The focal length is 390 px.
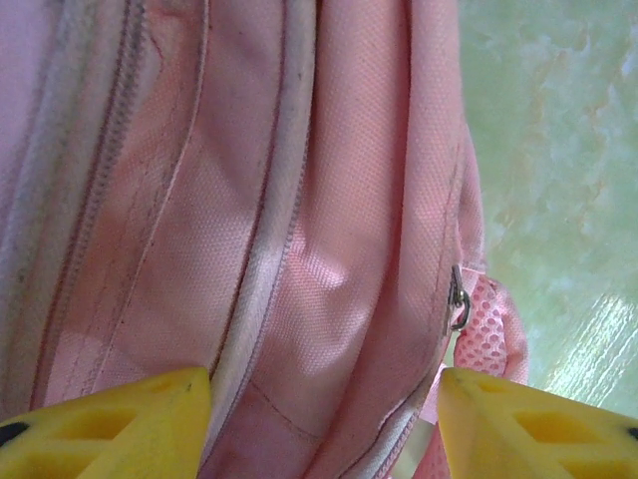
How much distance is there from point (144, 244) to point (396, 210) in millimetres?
57

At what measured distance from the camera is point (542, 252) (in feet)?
0.641

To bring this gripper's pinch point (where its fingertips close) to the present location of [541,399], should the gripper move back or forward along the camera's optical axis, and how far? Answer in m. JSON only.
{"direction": "back", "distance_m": 0.022}

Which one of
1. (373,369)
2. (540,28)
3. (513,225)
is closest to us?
(373,369)

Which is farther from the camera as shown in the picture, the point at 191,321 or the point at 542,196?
the point at 542,196

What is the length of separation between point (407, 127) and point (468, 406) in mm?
59

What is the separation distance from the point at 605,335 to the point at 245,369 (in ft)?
0.597

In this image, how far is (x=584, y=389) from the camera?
0.181m

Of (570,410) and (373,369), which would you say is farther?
(373,369)

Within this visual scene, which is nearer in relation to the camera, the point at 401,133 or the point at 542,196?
the point at 401,133

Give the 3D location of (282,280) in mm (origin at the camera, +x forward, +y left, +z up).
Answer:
(90, 8, -10)

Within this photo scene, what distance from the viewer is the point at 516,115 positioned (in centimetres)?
21.2

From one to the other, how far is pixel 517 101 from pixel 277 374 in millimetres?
201

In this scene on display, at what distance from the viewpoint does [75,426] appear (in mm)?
67

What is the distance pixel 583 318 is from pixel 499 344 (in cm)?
9.9

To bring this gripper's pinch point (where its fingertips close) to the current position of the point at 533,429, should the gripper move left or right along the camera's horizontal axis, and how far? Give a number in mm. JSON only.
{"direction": "right", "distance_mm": 38}

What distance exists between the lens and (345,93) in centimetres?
8.4

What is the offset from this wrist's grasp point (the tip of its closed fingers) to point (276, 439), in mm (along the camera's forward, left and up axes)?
(1, 12, -20)

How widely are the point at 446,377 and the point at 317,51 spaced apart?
7.7 centimetres

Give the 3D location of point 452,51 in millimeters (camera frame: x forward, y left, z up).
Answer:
(83, -28, 40)

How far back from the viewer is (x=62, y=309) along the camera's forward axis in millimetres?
82

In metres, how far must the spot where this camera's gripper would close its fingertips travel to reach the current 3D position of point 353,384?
0.009

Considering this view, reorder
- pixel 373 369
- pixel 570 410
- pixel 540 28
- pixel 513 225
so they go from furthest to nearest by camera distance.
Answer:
pixel 540 28 > pixel 513 225 > pixel 373 369 > pixel 570 410

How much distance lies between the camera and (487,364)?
0.121 metres

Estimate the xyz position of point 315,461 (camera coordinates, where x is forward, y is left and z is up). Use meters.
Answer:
(0.098, 0.001, -0.056)

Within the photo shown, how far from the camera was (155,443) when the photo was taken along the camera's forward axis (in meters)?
0.066

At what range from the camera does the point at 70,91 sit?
0.241 ft
